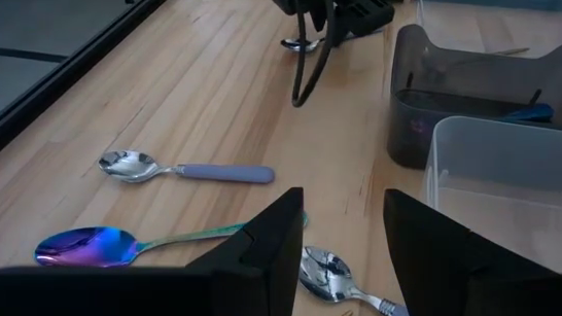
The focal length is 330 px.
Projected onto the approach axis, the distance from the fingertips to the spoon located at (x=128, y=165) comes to 19cm.
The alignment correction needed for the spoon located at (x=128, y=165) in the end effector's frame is 19cm to the left and 7cm down.
